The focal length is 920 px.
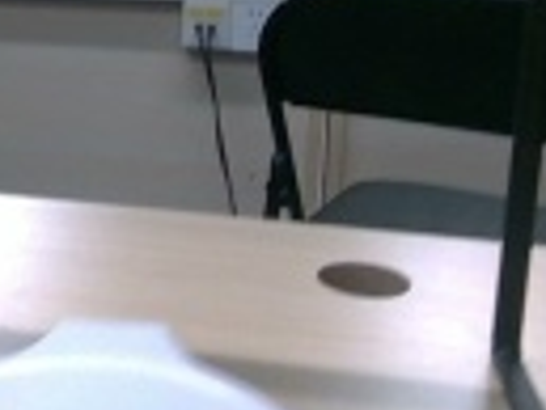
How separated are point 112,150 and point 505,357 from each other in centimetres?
132.3

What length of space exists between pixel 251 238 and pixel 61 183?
1.204 metres

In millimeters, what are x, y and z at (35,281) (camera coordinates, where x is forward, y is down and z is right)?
(500, 42, -130)

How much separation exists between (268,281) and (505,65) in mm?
577

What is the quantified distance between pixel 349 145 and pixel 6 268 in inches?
44.78

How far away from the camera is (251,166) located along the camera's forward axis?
5.511 ft

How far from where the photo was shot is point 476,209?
4.649 feet

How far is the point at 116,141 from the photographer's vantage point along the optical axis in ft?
5.557

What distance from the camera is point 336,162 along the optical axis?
1.613 m

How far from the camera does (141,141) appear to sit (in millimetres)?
1689

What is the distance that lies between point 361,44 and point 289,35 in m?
0.081

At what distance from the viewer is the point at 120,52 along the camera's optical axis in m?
1.640

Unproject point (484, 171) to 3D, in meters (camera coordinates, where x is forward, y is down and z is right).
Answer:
(1.600, -0.060, 0.336)

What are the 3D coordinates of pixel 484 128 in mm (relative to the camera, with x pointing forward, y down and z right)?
(1057, -85, 224)

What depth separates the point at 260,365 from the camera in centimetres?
43.5

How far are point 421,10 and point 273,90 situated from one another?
0.192m

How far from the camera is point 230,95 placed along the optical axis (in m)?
1.645

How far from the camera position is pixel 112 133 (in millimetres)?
1689
